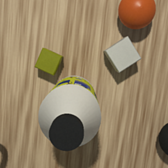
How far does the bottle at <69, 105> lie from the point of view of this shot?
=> 23.3 centimetres
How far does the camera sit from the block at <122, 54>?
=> 34.0 centimetres
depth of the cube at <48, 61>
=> 34.7 centimetres
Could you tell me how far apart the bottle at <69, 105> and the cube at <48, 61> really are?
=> 13.1 centimetres
